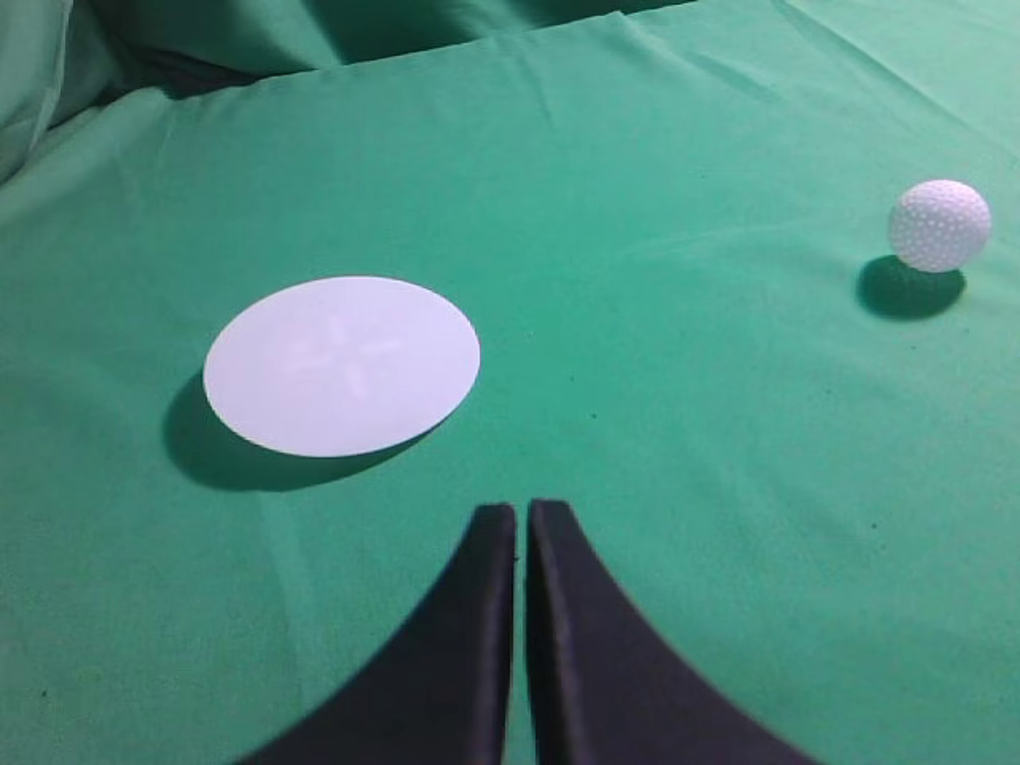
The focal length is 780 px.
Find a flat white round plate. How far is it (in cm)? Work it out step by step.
Pixel: (343, 362)
Endpoints: (202, 377), (480, 356)
Size in the image = √((480 - 202)² + (377 - 356)²) = 279 px
Actual size ≈ 12.0 cm
Distance = focal length × actual size / size in the image = 780 × 12.0 / 279 = 33.5 cm
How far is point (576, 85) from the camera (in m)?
0.57
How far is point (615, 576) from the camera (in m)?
0.26
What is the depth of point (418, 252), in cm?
42.5
